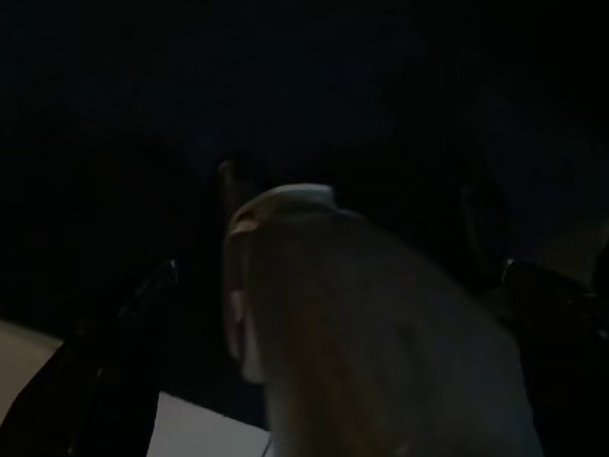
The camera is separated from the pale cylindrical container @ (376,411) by twelve centimetres.
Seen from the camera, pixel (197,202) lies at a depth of sixty-three centimetres.
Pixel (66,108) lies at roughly fifty-nine centimetres from the camera.
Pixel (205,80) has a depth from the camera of sixty centimetres.
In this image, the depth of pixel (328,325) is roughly fifteen centimetres.
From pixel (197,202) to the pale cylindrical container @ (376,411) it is fifty-three centimetres.
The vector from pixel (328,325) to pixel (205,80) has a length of forty-nine centimetres.
